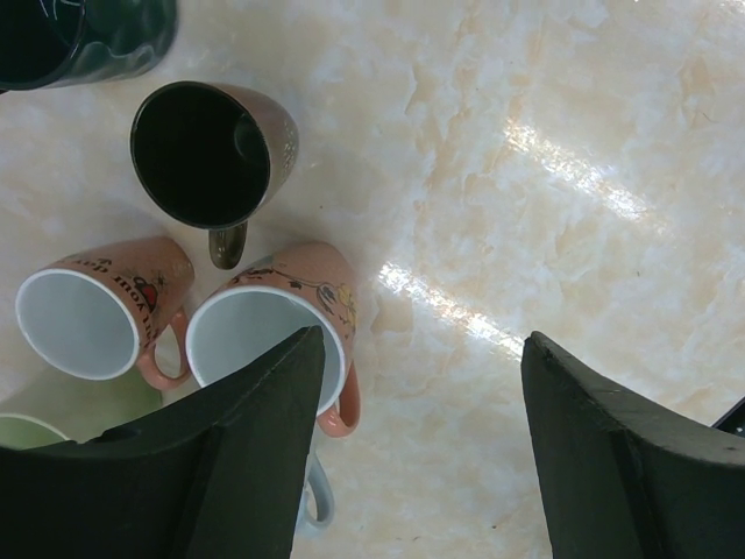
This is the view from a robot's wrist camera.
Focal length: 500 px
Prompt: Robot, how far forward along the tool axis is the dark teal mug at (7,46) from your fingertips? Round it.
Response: approximately 6 in

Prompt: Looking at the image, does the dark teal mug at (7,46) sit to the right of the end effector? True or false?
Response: false

